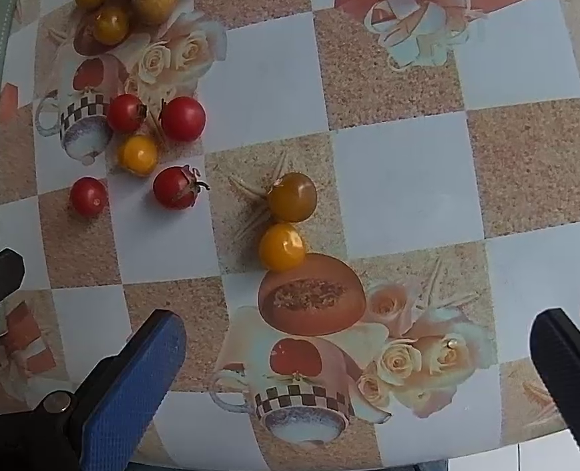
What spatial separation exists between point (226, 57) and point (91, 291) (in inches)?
6.31

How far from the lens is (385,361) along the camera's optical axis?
19.3cm

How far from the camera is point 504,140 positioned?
0.568 feet

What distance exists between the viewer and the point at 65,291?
0.24 metres

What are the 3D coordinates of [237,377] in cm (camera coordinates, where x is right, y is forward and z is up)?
(-3.0, 21.2, -7.7)

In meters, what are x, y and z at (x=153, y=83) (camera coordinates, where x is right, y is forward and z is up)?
(-0.079, 0.211, 0.083)

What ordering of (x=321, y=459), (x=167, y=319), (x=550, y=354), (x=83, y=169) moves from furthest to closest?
1. (x=83, y=169)
2. (x=321, y=459)
3. (x=167, y=319)
4. (x=550, y=354)

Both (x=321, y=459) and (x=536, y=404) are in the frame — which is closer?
(x=536, y=404)

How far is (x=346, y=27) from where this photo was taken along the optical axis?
0.605 ft

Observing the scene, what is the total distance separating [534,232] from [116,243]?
226 mm

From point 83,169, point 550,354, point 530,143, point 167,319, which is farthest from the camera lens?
point 83,169

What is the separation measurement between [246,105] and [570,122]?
0.17 meters

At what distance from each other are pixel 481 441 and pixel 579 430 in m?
0.14

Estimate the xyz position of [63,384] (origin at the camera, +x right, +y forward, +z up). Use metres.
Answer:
(-0.164, 0.248, -0.108)

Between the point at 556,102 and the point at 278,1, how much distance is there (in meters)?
0.15

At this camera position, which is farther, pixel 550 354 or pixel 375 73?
pixel 375 73

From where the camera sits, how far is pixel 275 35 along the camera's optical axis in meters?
0.19

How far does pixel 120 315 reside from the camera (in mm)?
231

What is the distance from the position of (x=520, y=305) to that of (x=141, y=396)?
0.17m

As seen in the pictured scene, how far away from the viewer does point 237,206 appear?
0.21m

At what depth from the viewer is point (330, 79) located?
189 mm

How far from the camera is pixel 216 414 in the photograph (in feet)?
0.71

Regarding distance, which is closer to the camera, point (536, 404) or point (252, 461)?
point (536, 404)
